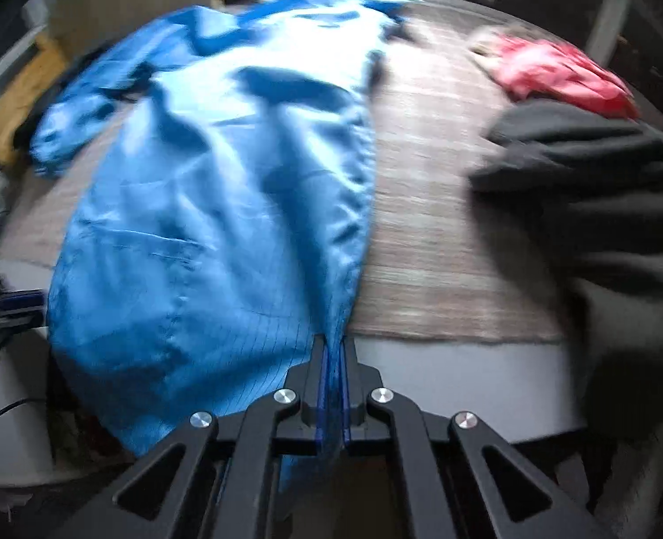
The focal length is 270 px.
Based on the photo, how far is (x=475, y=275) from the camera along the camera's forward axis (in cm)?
16.0

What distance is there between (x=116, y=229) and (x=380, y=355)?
0.224 m

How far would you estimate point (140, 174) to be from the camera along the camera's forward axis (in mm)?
196

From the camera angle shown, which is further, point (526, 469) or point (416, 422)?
point (416, 422)

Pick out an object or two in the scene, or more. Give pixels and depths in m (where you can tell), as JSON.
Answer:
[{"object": "blue garment", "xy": [226, 223], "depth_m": 0.169}, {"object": "pink garment", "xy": [558, 74]}]

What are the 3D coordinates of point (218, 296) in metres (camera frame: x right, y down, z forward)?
(-0.067, 0.016, 0.153)

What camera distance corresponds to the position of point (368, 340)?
154 millimetres

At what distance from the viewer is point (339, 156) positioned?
178 millimetres

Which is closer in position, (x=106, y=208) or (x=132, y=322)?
(x=132, y=322)

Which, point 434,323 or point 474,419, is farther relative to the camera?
point 434,323

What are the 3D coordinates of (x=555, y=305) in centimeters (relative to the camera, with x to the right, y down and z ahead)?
(15.9, 2.5, 14.5)

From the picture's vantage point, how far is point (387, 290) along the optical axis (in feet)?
0.533

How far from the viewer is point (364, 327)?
0.514 feet

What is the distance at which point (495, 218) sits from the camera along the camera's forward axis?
0.563 feet

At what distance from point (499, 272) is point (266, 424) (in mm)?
164

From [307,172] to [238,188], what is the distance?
5.2cm

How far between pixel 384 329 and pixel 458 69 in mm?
317

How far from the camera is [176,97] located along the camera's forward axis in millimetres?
222
